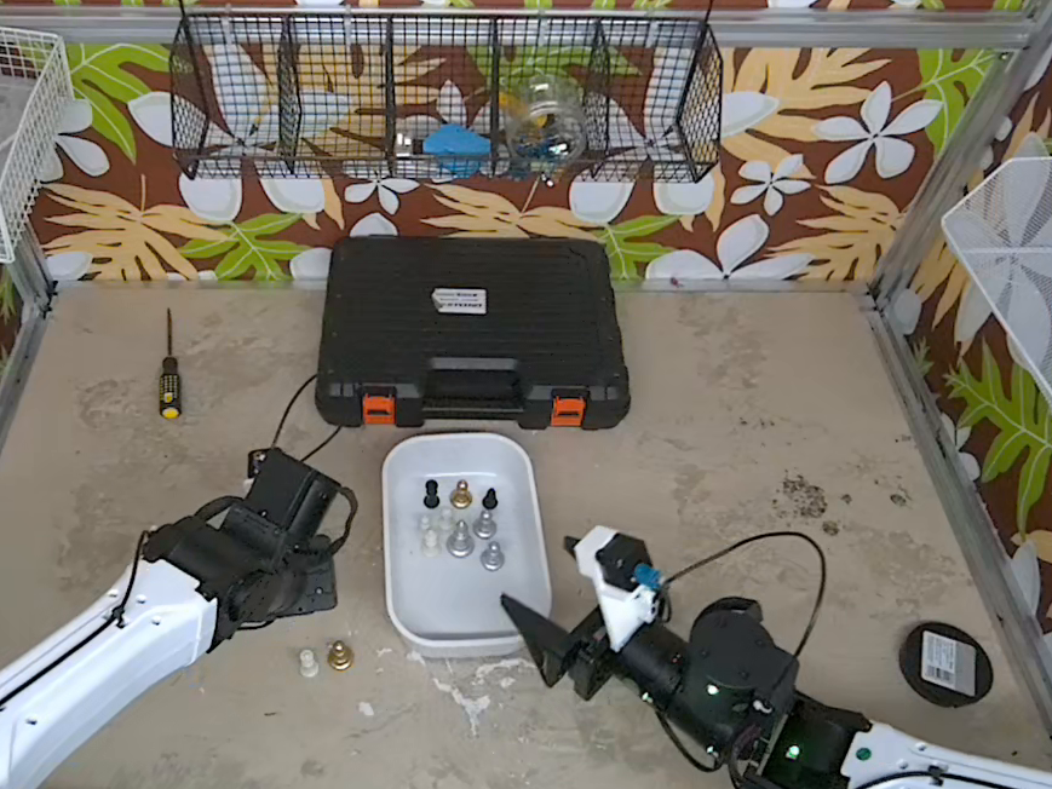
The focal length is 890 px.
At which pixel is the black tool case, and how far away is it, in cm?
(456, 328), 110.7 cm
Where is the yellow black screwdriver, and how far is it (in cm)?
(170, 374), 111.2 cm
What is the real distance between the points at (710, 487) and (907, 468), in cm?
24.1
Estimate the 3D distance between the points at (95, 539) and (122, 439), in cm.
13.6
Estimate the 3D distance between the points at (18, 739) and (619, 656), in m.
0.43
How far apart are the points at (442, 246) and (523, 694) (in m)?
0.58
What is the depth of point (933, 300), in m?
1.18
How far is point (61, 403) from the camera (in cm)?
111.5
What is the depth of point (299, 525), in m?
0.68
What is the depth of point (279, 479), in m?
0.67
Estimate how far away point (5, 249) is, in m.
0.82
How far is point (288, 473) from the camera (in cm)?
66.5
